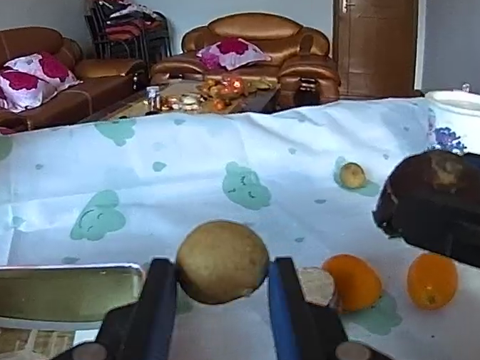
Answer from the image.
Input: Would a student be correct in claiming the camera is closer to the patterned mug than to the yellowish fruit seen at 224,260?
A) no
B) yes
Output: A
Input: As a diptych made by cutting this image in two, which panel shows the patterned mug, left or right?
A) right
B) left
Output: A
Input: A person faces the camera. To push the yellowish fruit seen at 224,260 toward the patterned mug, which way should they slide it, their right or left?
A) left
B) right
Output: A
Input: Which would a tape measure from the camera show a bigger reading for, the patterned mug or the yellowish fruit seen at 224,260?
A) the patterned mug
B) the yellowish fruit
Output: A
